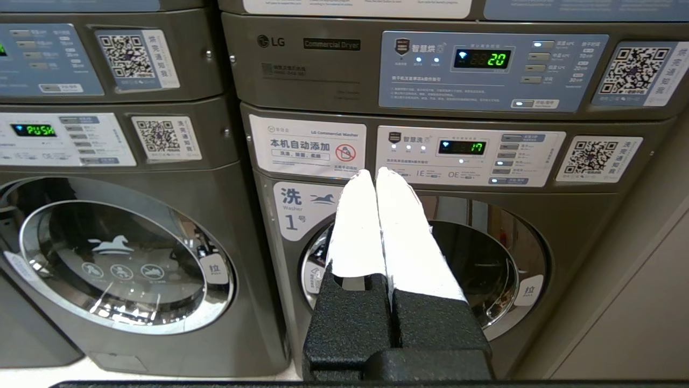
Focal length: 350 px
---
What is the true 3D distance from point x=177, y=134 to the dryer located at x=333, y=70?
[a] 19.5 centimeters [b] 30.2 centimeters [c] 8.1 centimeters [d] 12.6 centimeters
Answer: b
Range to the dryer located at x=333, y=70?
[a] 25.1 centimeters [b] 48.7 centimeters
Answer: b
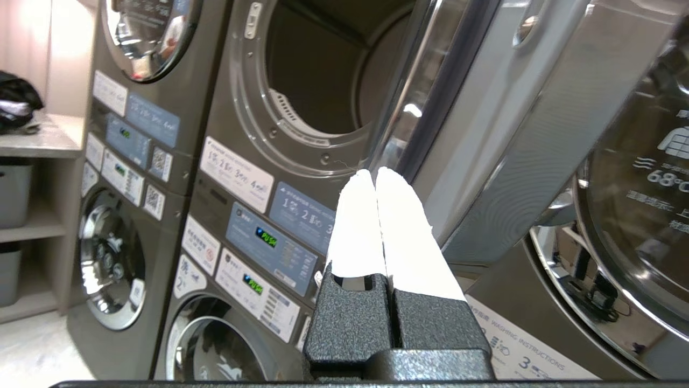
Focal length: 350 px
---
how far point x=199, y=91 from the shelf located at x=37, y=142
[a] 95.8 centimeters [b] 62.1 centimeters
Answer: a
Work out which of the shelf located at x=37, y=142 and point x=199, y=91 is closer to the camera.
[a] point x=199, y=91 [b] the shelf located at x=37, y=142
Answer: a
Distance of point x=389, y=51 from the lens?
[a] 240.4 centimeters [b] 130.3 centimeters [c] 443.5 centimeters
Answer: b
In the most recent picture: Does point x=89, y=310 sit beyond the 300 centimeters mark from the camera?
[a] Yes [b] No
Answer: b
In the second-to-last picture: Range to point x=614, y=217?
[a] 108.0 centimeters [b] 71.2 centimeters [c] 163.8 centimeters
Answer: b
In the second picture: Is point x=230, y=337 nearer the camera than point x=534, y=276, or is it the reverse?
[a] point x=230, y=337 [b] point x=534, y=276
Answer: b
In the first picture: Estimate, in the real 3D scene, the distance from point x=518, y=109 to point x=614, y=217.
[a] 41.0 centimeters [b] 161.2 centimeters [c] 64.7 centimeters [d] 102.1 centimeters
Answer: a
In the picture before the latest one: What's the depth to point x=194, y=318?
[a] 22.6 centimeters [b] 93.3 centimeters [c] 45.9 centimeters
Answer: b
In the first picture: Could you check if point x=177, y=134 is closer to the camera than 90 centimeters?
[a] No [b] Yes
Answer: b
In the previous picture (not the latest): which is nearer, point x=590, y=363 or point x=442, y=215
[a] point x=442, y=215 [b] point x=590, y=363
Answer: a
